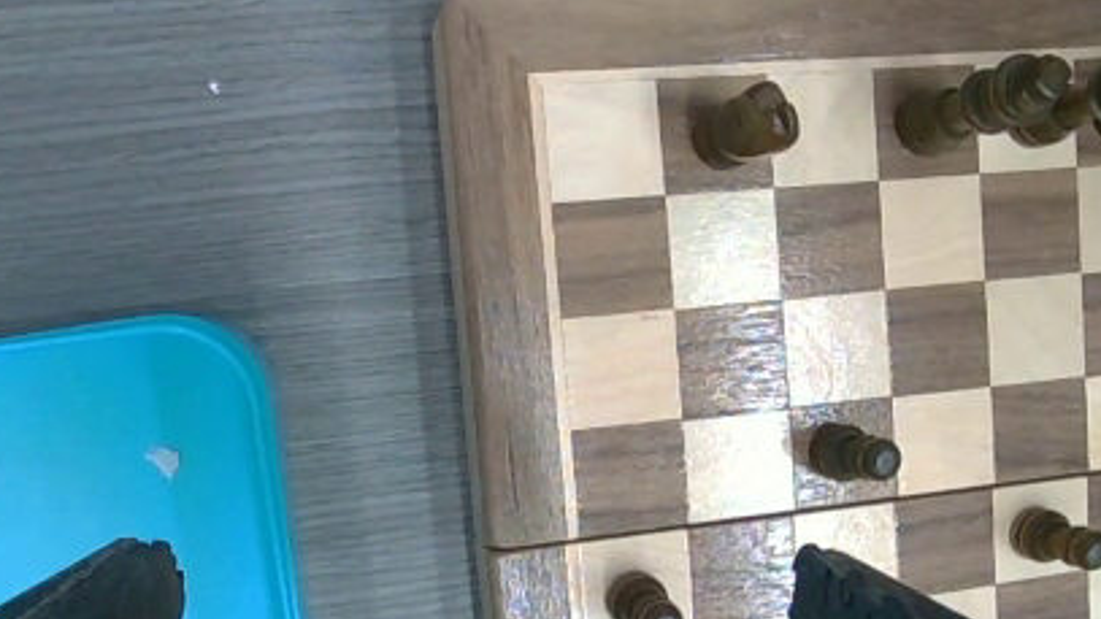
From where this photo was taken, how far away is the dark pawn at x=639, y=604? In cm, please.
About 27.6 centimeters from the camera.
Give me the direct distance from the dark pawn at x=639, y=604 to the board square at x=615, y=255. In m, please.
Approximately 0.091 meters.
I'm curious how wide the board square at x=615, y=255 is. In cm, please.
It measures about 2.9 centimeters.
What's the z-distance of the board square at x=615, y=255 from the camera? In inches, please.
About 10.9 inches from the camera.
